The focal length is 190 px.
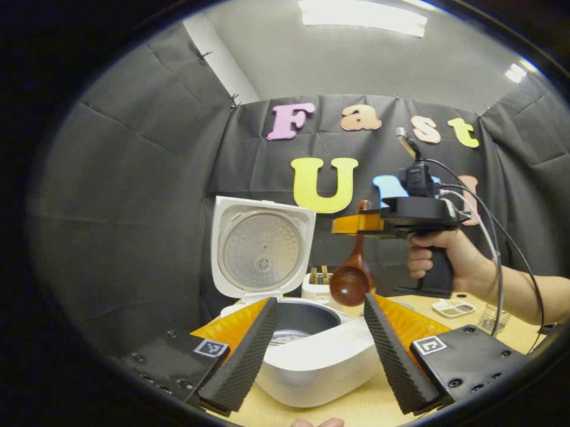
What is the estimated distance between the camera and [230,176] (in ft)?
3.46

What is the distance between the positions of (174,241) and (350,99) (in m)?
1.39

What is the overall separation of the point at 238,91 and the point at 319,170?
176.4cm

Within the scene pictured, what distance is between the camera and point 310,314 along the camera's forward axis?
387 millimetres

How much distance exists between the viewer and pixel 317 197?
2.968 feet

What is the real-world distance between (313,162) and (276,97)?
207.4cm

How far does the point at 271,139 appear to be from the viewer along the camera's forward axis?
1.06m

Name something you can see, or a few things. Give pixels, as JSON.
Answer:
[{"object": "rice cooker", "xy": [317, 356]}, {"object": "wooden spoon", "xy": [351, 279]}]

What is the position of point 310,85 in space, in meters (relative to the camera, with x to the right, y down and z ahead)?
(0.232, -1.897, 1.920)

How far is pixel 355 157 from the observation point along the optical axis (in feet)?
2.94

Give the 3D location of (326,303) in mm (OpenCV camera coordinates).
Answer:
(120, 326, 527)

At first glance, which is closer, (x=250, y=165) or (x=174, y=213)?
(x=174, y=213)

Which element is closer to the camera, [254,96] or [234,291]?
[234,291]

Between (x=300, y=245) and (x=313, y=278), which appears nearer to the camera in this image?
(x=300, y=245)

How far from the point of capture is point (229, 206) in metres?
0.35

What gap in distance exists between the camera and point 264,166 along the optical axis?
102.4 centimetres

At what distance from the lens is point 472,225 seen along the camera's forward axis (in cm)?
63.3

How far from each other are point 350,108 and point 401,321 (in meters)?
1.24
